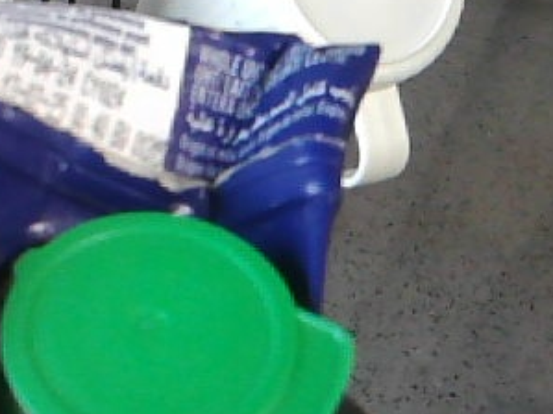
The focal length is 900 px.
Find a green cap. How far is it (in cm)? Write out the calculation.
Location: (169, 368)
Edges: (4, 369), (344, 332)
Apparent size = sqrt((344 - 4)^2 + (369 - 332)^2) = 342 px
Physical size: about 3.2 cm
Distance from the camera = focal length * physical size / apparent size = 900 * 3.2 / 342 = 8.4 cm
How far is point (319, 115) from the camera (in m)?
0.09
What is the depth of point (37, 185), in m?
0.09
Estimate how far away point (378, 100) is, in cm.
28.6
